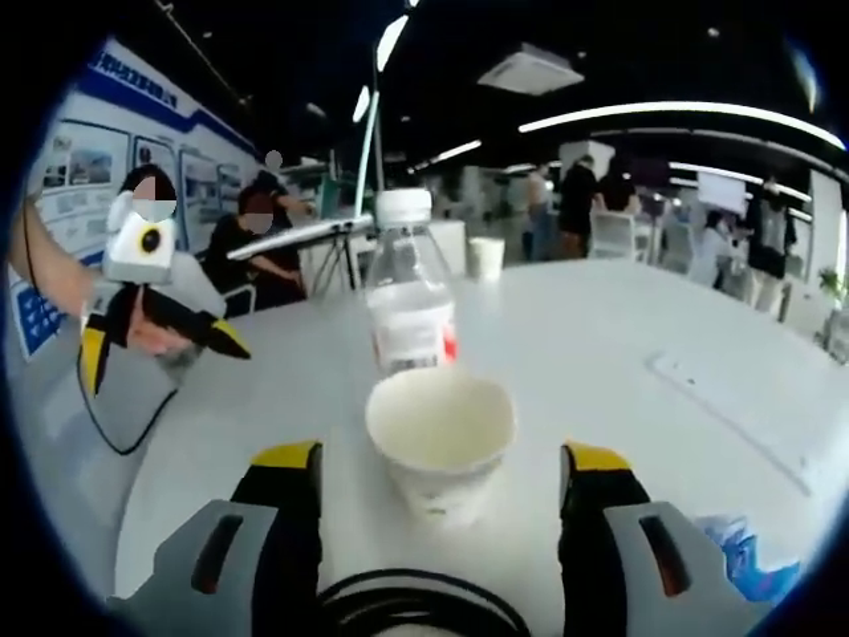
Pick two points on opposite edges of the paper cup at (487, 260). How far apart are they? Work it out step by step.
Physical span ≈ 8.6 cm
Edges: (487, 238), (487, 279)
Span in the image = 279 − 238 = 41 px
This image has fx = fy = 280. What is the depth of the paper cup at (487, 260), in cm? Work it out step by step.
Distance = focal length × physical span ÷ span in the image = 280 × 8.6 ÷ 41 = 58.7 cm
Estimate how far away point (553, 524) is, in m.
0.13
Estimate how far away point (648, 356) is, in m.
0.28
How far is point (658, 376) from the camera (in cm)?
24.4
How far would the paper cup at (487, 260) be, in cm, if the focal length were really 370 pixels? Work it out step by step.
Distance = focal length × physical span ÷ span in the image = 370 × 8.6 ÷ 41 = 77.6 cm
